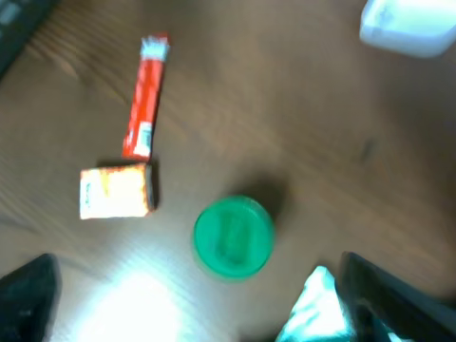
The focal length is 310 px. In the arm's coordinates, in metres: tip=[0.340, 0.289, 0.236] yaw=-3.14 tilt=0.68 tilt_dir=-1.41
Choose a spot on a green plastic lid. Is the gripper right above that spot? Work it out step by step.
Green plastic lid: pixel (234, 224)
Going straight down, the gripper lands at: (219, 259)
Error right in the image ≈ 0.012 m
Error up in the image ≈ 0.027 m
Image right, in the arm's axes = (cos(yaw), sin(yaw)) = (cos(-3.14), sin(-3.14)) = (-1.000, -0.002)
Image up, in the arm's axes = (-sin(yaw), cos(yaw)) = (0.002, -1.000)
Move = error right · image right + error up · image up = 0.012 · (-1.000, -0.002) + 0.027 · (0.002, -1.000) = (-0.012, -0.027) m
Goal = tip + move = (0.340, 0.289) + (-0.012, -0.027) = (0.328, 0.262) m
Length of the move = √((-0.012)² + (-0.027)²) = 0.030 m
Lined up (within 0.02 m)? 0.030 ≥ 0.02, so no
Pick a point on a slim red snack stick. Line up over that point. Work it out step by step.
Slim red snack stick: pixel (154, 50)
Going straight down, the gripper lands at: (219, 259)
Error right in the image ≈ -0.079 m
Error up in the image ≈ 0.236 m
Image right, in the arm's axes = (cos(yaw), sin(yaw)) = (cos(-3.14), sin(-3.14)) = (-1.000, -0.002)
Image up, in the arm's axes = (-sin(yaw), cos(yaw)) = (0.002, -1.000)
Move = error right · image right + error up · image up = -0.079 · (-1.000, -0.002) + 0.236 · (0.002, -1.000) = (0.079, -0.236) m
Goal = tip + move = (0.340, 0.289) + (0.079, -0.236) = (0.419, 0.053) m
Length of the move = √(0.079² + (-0.236)²) = 0.249 m
Lined up before the move (within 0.02 m)? 0.249 ≥ 0.02, so no
